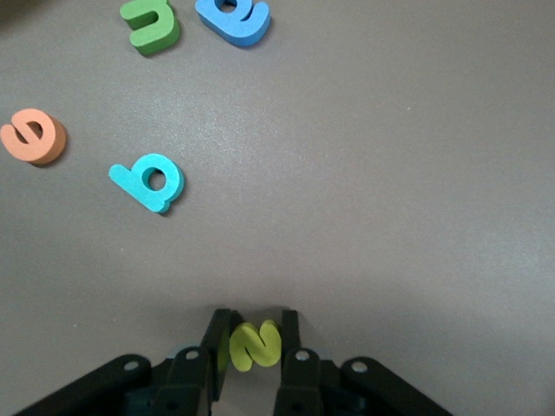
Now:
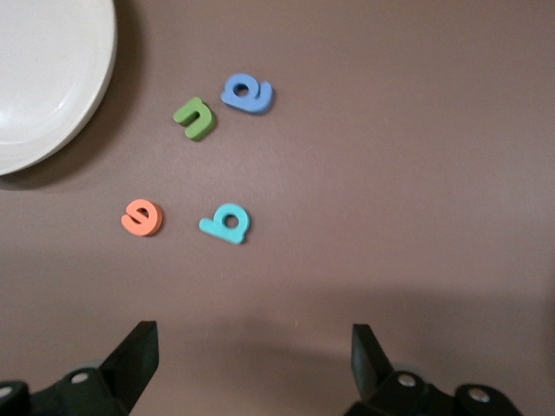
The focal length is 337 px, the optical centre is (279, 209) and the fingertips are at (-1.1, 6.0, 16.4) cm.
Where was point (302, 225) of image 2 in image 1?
[252, 214]
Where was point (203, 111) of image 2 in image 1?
[164, 15]
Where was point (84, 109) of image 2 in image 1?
out of view
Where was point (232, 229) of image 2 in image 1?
[155, 191]
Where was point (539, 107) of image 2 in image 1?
out of view
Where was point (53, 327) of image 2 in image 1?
out of view
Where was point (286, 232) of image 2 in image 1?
[228, 218]
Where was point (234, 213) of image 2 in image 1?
[163, 170]
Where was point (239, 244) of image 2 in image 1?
[158, 215]
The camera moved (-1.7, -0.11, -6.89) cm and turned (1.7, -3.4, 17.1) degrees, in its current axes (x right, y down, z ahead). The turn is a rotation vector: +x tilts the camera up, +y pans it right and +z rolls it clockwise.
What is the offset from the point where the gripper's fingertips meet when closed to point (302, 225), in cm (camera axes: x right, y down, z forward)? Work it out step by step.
Same point in image 1: (252, 214)
Lens distortion: small
Corrected for the turn = (252, 214) rotated by (-1.7, 3.4, -17.1) degrees = (276, 229)
Disparity in x = 276 - 302 = -26 px
Pixels from centre = 276 - 279 = -3 px
Depth = (focal length * move right - pixels from centre * move ahead) / disparity = (337 * (-1.7) - (-3) * (-6.89)) / (-26) = (-572.9 - 20.67) / (-26) = -593.57 / (-26) = 22.8 cm
Right of the camera = (x - centre x) * depth / focal length = (302 - 279) * 22.8 / 337 = 1.6 cm
Down from the camera = (y - centre y) * depth / focal length = (225 - 209) * 22.8 / 337 = 1.1 cm
Offset = (right, down, depth) - fingertips = (1.6, 1.1, 22.8) - (-1.1, 6.0, 16.4) = (2.7, -4.9, 6.4) cm
Between the fingers? no
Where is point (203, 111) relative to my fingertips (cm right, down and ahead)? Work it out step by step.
Same point in image 1: (164, 15)
Lens distortion: small
Corrected for the turn = (164, 15) rotated by (-1.7, 3.4, -17.1) degrees = (139, 70)
Disparity in x = 139 - 203 = -64 px
Pixels from centre = 139 - 279 = -140 px
Depth = (focal length * move right - pixels from centre * move ahead) / disparity = (337 * (-1.7) - (-140) * (-6.89)) / (-64) = (-572.9 - 964.6) / (-64) = -1537.5 / (-64) = 24.0 cm
Right of the camera = (x - centre x) * depth / focal length = (203 - 279) * 24.0 / 337 = -5.4 cm
Down from the camera = (y - centre y) * depth / focal length = (111 - 209) * 24.0 / 337 = -7.0 cm
Offset = (right, down, depth) - fingertips = (-5.4, -7.0, 24.0) - (-1.1, 6.0, 16.4) = (-4.3, -13.0, 7.6) cm
Between the fingers? no
